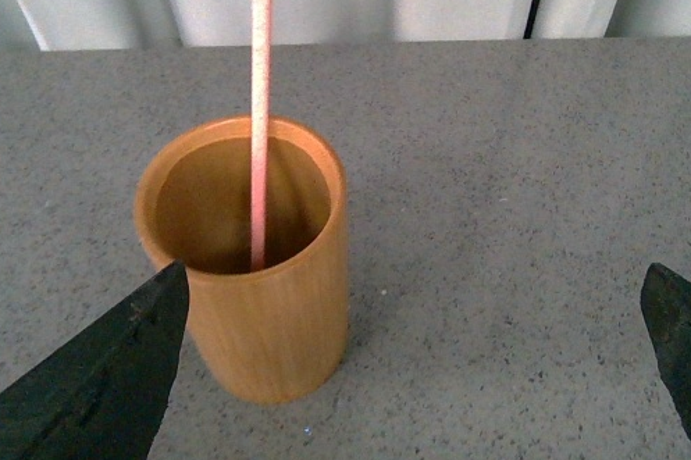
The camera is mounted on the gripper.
gripper cam: up or down to line up with the holder at pixel (260,278)? Answer in JSON. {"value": "down"}
Would the tool's pointing direction hit within 3cm of the upright chopstick at pixel (260,63)? Answer in JSON. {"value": false}
Ignoring left-right and up-down, how far ahead of the fingers along the gripper's pointing direction is the upright chopstick at pixel (260,63), in cm? Answer in JSON. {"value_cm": 13.5}
Relative to my fingertips, how far to the side is the holder at pixel (260,278), in cm? Answer in JSON. Count right as positive. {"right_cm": -4.1}
